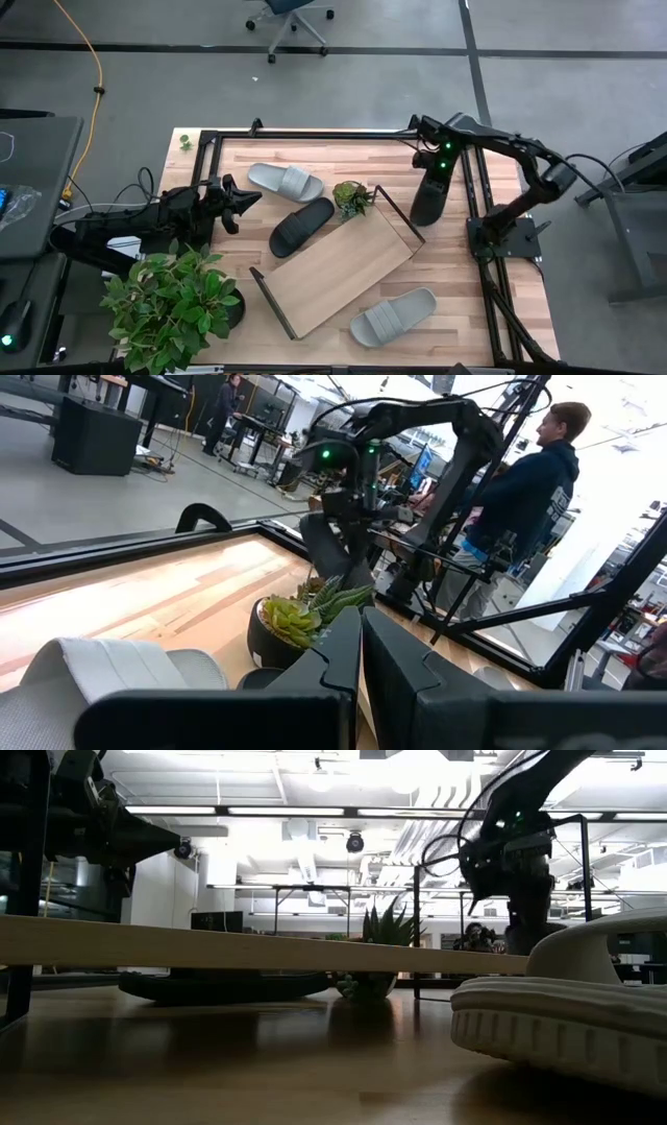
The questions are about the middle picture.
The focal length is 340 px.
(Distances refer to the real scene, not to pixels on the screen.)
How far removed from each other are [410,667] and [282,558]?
2.209 ft

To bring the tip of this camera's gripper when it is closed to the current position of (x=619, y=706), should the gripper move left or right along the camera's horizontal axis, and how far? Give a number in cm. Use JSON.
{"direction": "right", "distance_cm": 2.0}

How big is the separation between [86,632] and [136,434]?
3.714 m

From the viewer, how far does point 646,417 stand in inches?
143.74

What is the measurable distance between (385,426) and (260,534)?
0.393 meters

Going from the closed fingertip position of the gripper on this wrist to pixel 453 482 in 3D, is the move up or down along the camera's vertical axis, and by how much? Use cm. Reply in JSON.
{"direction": "up", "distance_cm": 17.0}

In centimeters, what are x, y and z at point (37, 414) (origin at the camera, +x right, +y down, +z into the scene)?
(-283.5, -143.4, 318.7)

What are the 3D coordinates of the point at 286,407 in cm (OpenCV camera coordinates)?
(-71.3, -227.1, 483.8)

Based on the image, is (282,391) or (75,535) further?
(282,391)

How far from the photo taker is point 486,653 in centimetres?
73.6

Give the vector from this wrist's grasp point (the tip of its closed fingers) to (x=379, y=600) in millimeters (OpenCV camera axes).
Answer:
(89, 60, 651)

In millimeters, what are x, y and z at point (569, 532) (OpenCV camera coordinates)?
(2869, -414, 4103)

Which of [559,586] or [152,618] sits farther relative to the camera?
[559,586]

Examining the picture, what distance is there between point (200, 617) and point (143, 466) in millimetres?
4258

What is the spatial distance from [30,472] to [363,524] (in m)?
3.269

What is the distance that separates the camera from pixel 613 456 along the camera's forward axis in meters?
3.841

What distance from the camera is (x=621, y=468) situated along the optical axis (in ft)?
12.459

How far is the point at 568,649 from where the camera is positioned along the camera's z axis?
2.239 feet

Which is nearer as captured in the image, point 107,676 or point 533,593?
point 107,676

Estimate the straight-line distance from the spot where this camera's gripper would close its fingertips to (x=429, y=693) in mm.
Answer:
54

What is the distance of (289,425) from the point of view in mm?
4905

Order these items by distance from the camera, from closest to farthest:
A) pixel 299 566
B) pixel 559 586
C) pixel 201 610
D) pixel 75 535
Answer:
pixel 201 610, pixel 299 566, pixel 75 535, pixel 559 586

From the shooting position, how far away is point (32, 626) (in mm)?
296

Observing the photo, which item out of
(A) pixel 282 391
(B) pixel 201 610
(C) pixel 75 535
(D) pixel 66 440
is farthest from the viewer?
(A) pixel 282 391

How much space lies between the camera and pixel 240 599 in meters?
0.494

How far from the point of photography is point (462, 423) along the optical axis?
0.574m

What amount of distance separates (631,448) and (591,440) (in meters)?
0.389
